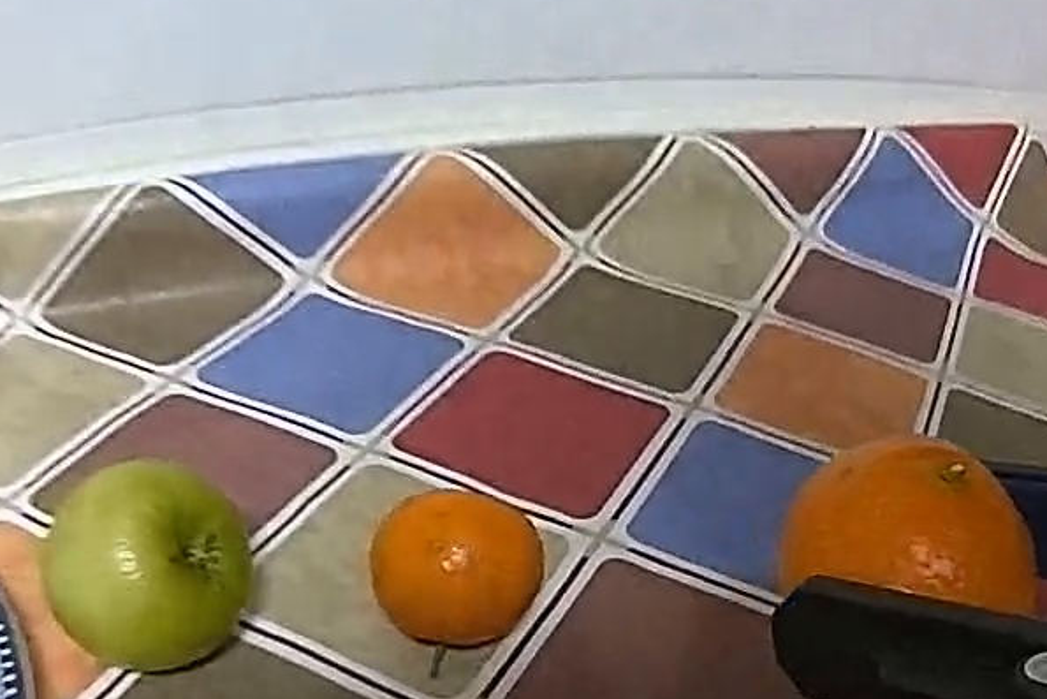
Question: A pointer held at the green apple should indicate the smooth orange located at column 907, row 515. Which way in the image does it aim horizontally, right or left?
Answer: Right

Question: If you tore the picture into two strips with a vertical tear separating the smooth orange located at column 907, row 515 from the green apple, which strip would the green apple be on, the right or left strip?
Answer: Left

